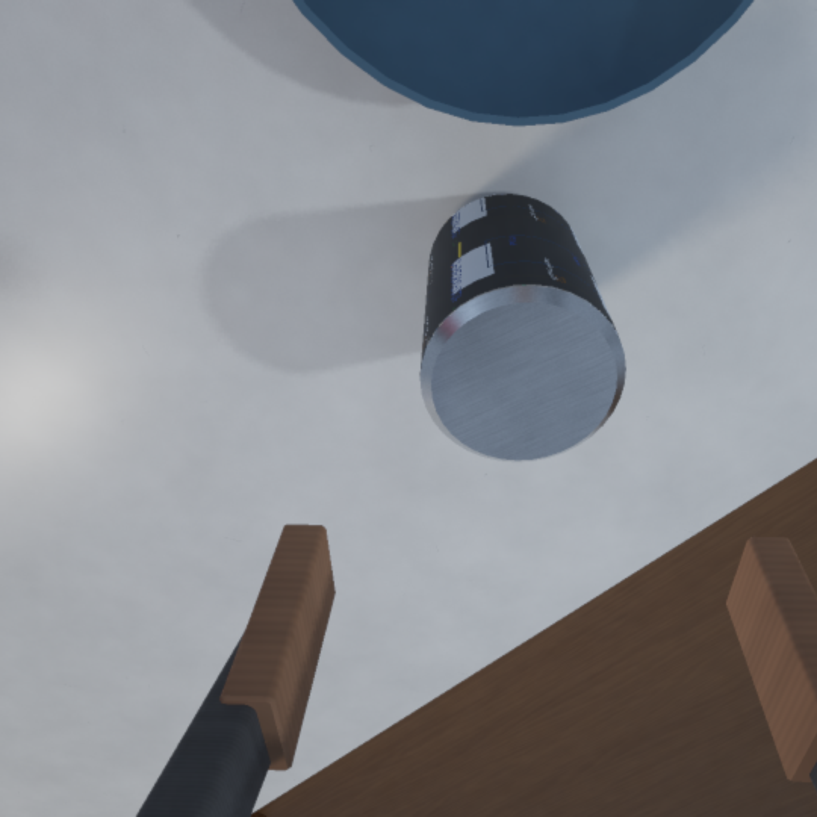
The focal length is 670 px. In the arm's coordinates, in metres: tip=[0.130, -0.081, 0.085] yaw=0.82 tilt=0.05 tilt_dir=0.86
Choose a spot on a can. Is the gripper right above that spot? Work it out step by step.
Can: pixel (516, 333)
Where the gripper would land: (498, 293)
Error right in the picture ≈ 0.006 m
Error up in the picture ≈ -0.014 m
Picture right, in the arm's axes = (cos(yaw), sin(yaw)) = (cos(0.82), sin(0.82)) = (0.682, 0.731)
Picture up, in the arm's axes = (-sin(yaw), cos(yaw)) = (-0.731, 0.682)
Move = error right × picture right + error up × picture up = 0.006 × (0.682, 0.731) + (-0.014) × (-0.731, 0.682) = (0.014, -0.005) m
Target = tip + move = (0.130, -0.081) + (0.014, -0.005) = (0.144, -0.086) m
Length of the move = √(0.014² + (-0.005)²) = 0.015 m
Lined up (within 0.02 m)? 0.015 < 0.02, so yes
